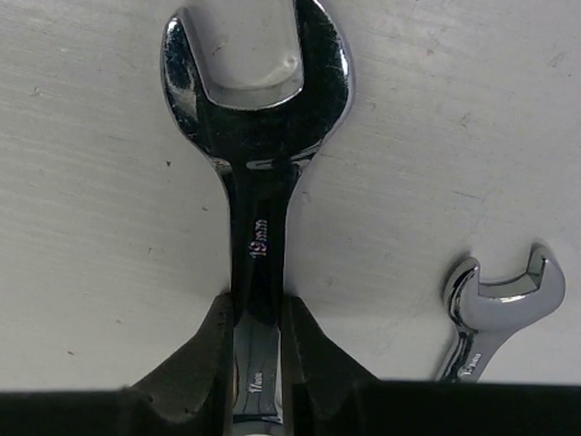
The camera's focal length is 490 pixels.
Operator: i need the depth for pixel column 240, row 204
Measure in centimetres. Number only.
Robot: 11.5
Operator: Could you work out the distance between pixel column 494, row 163 and pixel column 451, row 309? Measure in centimetres. Number only.
Robot: 4.9
Operator: quick q: pixel column 40, row 376 under 7.3 centimeters from the cam?
Robot: No.
Operator: I'd like to know which is nearer the camera: pixel column 62, row 352 or pixel column 201, row 220.
Robot: pixel column 201, row 220
Operator: Taking 30 centimeters as the threshold, is pixel column 494, row 163 beyond it from the camera?
Robot: No.
Operator: the camera and pixel column 75, row 250 less than 10 centimeters apart?
Robot: No.
